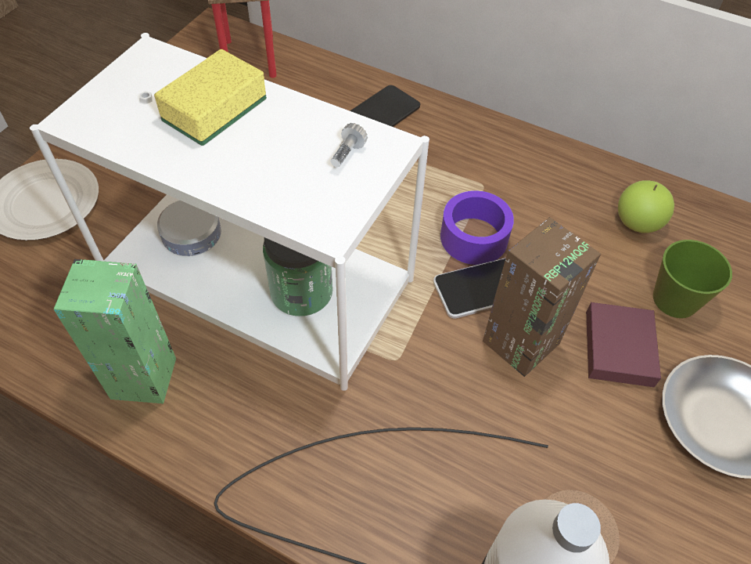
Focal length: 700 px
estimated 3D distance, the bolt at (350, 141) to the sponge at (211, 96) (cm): 15.9
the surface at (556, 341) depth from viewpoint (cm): 91.2
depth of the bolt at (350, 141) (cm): 74.8
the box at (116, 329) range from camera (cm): 73.5
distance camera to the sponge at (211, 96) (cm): 75.6
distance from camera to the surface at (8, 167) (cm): 195.3
